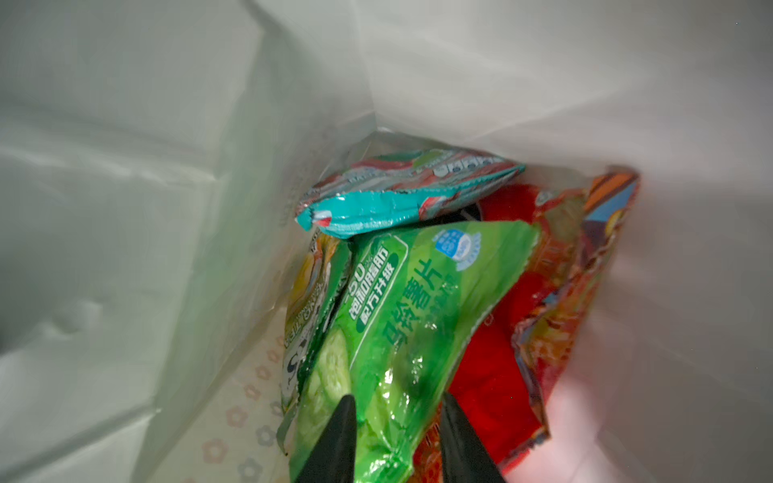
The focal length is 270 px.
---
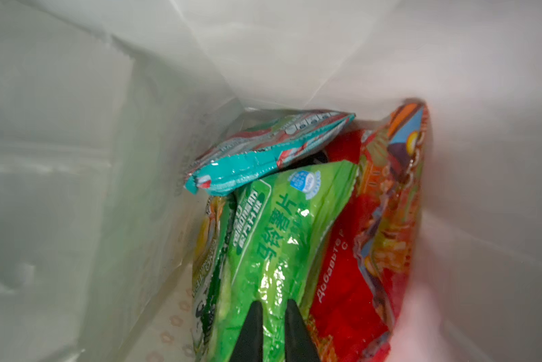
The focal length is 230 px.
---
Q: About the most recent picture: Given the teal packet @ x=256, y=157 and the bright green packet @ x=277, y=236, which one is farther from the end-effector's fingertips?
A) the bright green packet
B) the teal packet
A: B)
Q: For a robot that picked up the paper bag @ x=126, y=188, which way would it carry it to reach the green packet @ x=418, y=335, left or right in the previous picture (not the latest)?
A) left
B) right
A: B)
